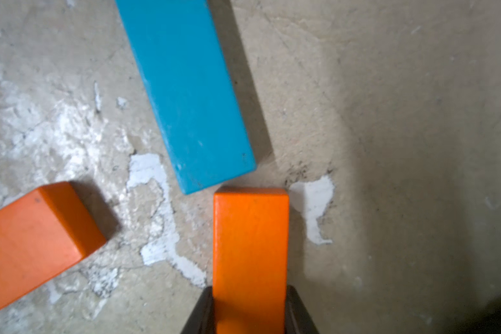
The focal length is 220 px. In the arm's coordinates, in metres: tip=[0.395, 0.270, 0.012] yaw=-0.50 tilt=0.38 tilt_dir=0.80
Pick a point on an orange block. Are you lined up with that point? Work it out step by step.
Orange block: pixel (250, 243)
Spot straight below the gripper: (248, 298)
Offset right in the image ≈ -0.001 m
Offset up in the image ≈ 0.028 m
Image right, in the arm's axes = (cos(yaw), sin(yaw)) = (cos(-0.50), sin(-0.50)) = (0.878, -0.479)
Image up, in the arm's axes = (-sin(yaw), cos(yaw)) = (0.479, 0.878)
Move = offset right × image right + offset up × image up = -0.001 × (0.878, -0.479) + 0.028 × (0.479, 0.878) = (0.013, 0.025) m
Target = tip + move = (0.395, 0.270) + (0.013, 0.025) = (0.408, 0.295) m
Length of the move = √(0.013² + 0.025²) = 0.028 m
Lined up (within 0.02 m)? 0.028 ≥ 0.02, so no
